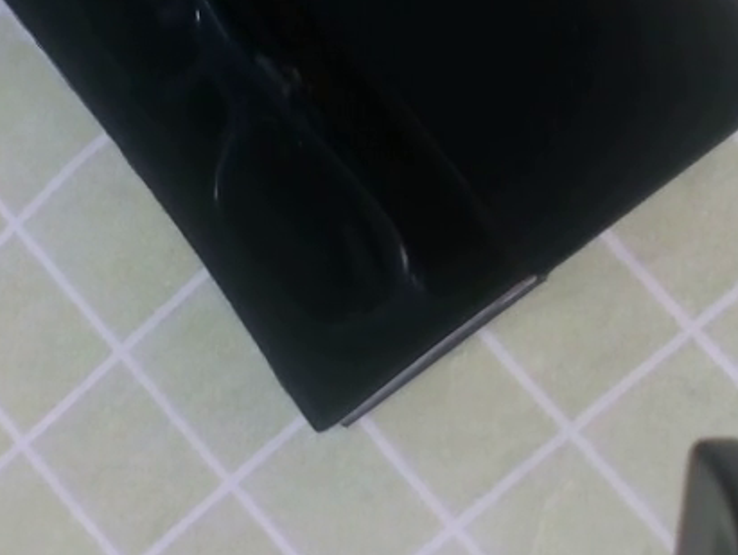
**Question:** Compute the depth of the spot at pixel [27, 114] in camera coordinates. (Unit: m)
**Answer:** 0.304 m

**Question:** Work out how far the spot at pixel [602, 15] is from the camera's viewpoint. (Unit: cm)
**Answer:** 24.7 cm

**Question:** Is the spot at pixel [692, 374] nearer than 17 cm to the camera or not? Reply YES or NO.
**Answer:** NO

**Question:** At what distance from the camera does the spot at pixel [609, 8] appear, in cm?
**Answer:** 24.7 cm

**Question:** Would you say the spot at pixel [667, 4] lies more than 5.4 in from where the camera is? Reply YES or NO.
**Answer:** YES

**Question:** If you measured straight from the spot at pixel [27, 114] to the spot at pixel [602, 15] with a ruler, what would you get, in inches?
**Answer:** 6.2 in

